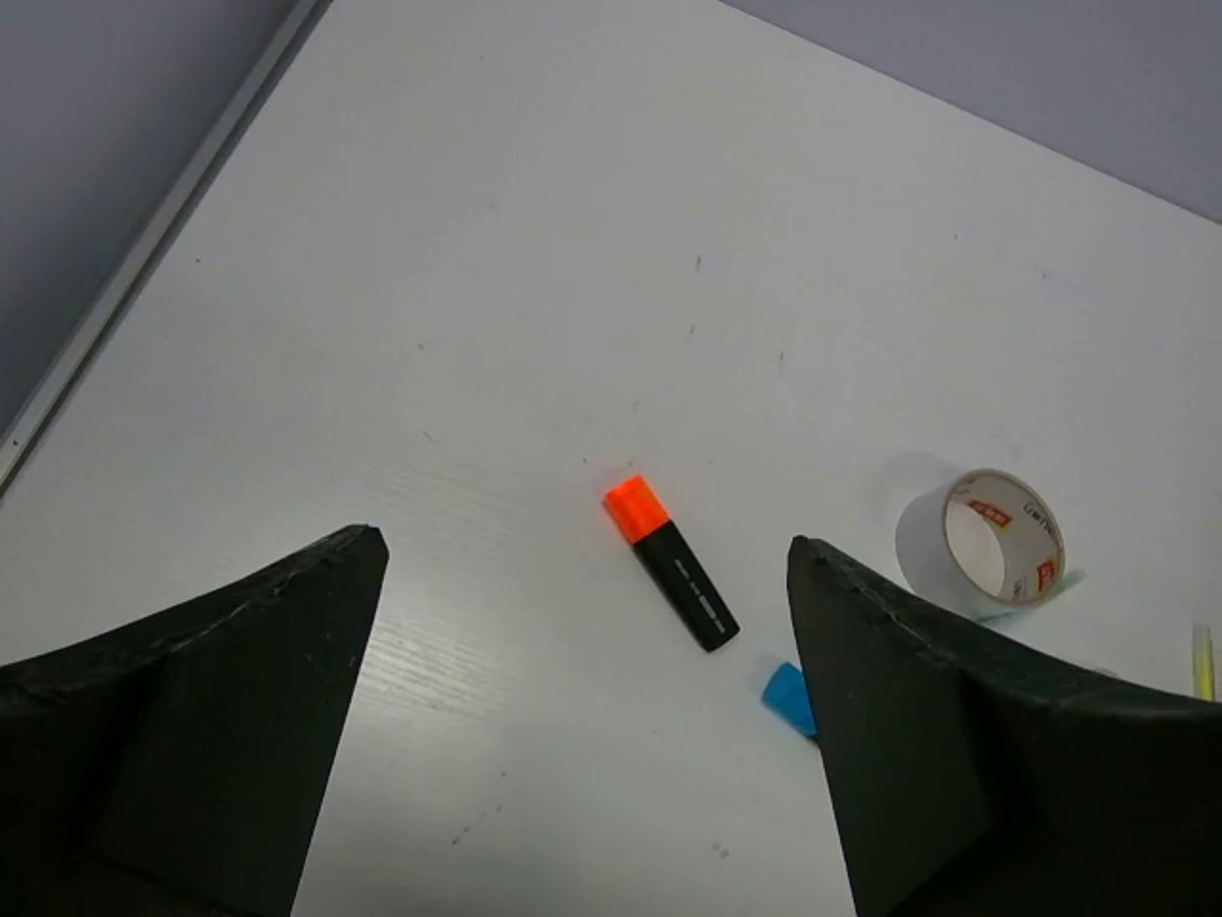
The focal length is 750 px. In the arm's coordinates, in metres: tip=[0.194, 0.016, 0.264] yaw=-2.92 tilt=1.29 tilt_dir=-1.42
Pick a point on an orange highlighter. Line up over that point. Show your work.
Orange highlighter: pixel (673, 564)
Going straight down, the gripper lands at: (469, 687)
Gap right in the image ~ 0.102 m
Gap up in the image ~ 0.067 m
Image right, in the arm's axes = (cos(yaw), sin(yaw)) = (cos(-2.92), sin(-2.92)) = (-0.976, -0.220)
Image up, in the arm's axes = (-sin(yaw), cos(yaw)) = (0.220, -0.976)
Move = gap right * image right + gap up * image up = 0.102 * (-0.976, -0.220) + 0.067 * (0.220, -0.976) = (-0.085, -0.088) m
Target = tip + move = (0.194, 0.016) + (-0.085, -0.088) = (0.109, -0.072) m
Distance to move = sqrt((-0.085)**2 + (-0.088)**2) = 0.122 m
Already lined up (within 0.02 m)? 0.122 >= 0.02, so no
